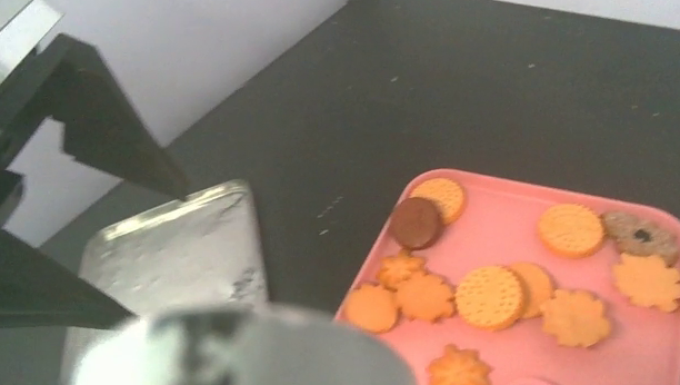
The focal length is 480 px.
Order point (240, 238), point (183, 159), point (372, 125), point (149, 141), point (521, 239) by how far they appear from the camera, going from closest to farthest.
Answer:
point (149, 141), point (521, 239), point (240, 238), point (372, 125), point (183, 159)

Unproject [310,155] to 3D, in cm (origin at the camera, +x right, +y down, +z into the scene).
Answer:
(-3.2, -4.1, 52.3)

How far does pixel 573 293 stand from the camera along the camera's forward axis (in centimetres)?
33.1

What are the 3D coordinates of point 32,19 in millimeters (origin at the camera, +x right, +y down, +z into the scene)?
(-99, -55, 151)

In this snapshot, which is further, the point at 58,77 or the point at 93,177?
the point at 93,177

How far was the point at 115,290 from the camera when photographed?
0.464 metres

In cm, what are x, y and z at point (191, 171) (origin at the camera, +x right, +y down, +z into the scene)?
(-17.3, -2.4, 56.1)

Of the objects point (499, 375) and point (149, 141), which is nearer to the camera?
point (149, 141)

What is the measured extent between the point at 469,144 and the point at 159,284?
325 millimetres

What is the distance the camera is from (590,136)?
43.4 cm

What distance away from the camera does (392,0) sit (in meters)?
0.705

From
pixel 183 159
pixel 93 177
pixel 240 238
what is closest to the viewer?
pixel 240 238

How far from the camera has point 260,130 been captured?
0.577 m

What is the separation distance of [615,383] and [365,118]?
343mm

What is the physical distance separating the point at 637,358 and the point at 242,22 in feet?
2.035

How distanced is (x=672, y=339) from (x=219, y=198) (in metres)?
0.406

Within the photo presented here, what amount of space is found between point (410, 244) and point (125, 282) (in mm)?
281

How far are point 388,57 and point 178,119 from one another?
12.14 inches

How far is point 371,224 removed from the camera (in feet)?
1.434

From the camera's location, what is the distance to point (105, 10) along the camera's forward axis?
0.557m

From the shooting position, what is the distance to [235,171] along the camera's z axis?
53.9cm

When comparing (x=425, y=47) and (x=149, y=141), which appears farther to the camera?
(x=425, y=47)

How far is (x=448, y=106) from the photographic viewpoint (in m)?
0.513
